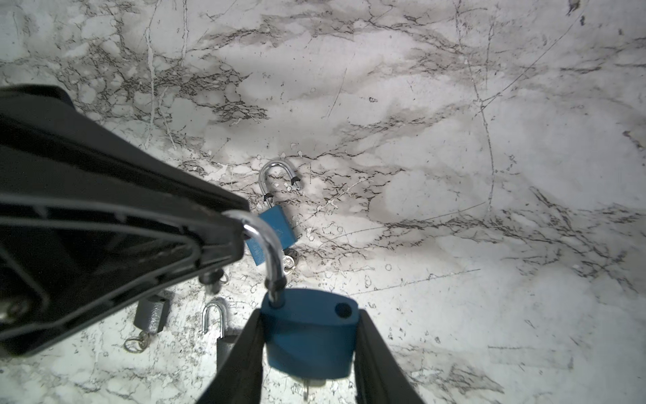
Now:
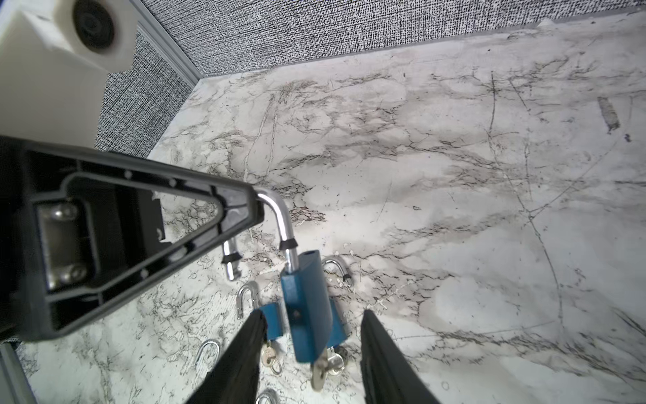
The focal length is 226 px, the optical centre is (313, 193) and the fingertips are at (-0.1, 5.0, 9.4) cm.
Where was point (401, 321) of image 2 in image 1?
[351, 218]
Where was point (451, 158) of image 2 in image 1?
[414, 38]
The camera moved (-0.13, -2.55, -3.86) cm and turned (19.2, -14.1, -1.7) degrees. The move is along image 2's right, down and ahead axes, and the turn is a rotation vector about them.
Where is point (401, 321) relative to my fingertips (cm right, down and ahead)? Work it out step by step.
In image 1: (351, 218)
Lens distortion: small
Corrected for the turn = (351, 218) rotated by (-19.2, 14.1, 1.7) degrees = (418, 309)
Parallax in x = 418 - 401 = 17 px
Pixels from centre = 418 - 313 = 105 px
Depth = (focal length * move right - pixels from centre * move ahead) / parallax = (226 * (-0.13) - 105 * (-3.86)) / 17 = (-29.38 - (-405.3)) / 17 = 375.92 / 17 = 22.1 cm
Right of the camera ≈ 8.6 cm
Down from the camera ≈ 11.7 cm
From the fingertips = (right, down, depth) - fingertips = (8.6, 11.7, 22.1) - (-0.1, 5.0, 9.4) = (8.7, 6.7, 12.7) cm
Between the fingers? no
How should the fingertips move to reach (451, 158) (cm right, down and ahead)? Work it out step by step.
In image 1: (414, 38)
Lens distortion: small, but non-square pixels can throw off triangulation
Depth ≈ 27.3 cm
Right of the camera = (x - centre x) * depth / focal length = (451 - 313) * 27.3 / 226 = 16.7 cm
Down from the camera = (y - centre y) * depth / focal length = (158 - 193) * 27.3 / 226 = -4.2 cm
From the fingertips = (right, down, depth) - fingertips = (16.7, -4.2, 27.3) - (-0.1, 5.0, 9.4) = (16.8, -9.2, 17.9) cm
Between the fingers? no
